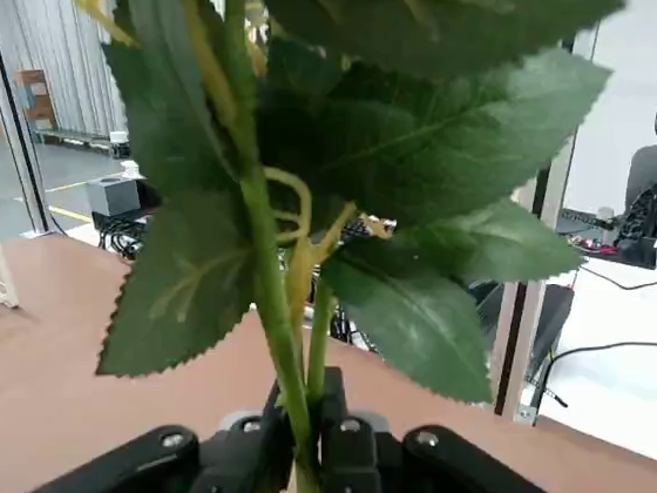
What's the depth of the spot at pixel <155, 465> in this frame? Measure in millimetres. approximately 96 millimetres
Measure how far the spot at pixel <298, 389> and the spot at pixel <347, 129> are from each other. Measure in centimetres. approximately 6.4 centimetres
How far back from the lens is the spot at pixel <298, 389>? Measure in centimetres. approximately 11.4 centimetres
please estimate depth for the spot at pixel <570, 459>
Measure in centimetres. approximately 52.3 centimetres
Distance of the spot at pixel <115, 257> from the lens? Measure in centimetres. approximately 104.6 centimetres
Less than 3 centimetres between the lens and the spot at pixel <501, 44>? no
